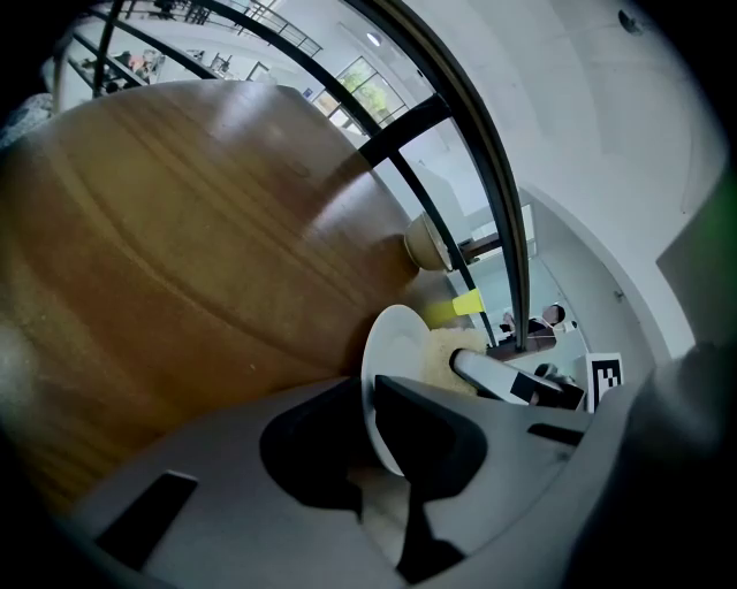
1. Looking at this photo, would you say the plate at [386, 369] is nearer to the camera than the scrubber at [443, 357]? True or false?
True
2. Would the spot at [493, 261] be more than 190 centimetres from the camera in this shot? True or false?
True
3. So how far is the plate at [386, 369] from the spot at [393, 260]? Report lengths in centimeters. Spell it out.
Fourteen centimetres
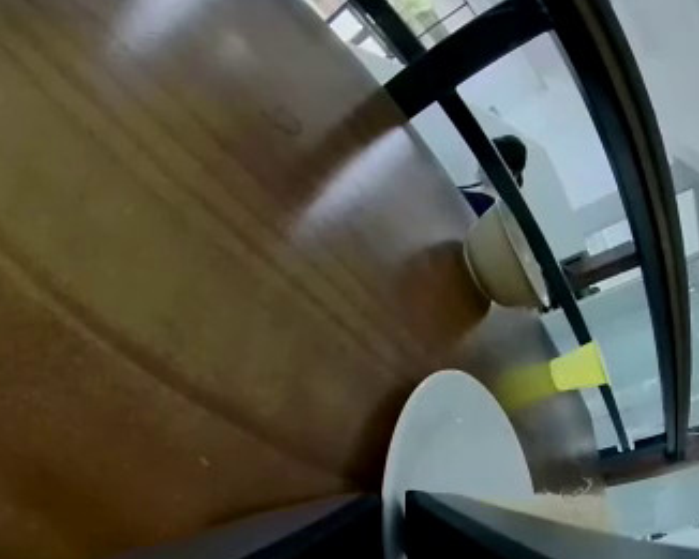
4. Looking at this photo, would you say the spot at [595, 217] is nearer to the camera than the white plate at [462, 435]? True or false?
False
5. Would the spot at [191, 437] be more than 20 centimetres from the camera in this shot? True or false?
False
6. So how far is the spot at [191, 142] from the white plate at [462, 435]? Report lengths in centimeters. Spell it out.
Eighteen centimetres
